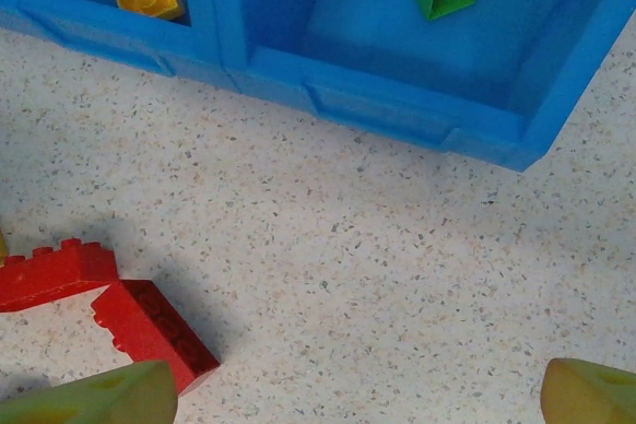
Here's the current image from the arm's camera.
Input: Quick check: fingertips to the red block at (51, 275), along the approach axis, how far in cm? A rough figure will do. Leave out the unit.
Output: 11
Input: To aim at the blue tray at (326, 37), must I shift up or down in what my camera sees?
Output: up
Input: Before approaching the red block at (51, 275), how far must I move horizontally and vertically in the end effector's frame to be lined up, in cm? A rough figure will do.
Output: 15 to the left, 5 down
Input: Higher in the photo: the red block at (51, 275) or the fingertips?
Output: the red block at (51, 275)
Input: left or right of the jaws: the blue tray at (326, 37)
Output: left
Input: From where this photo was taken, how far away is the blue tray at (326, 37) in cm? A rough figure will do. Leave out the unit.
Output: 25
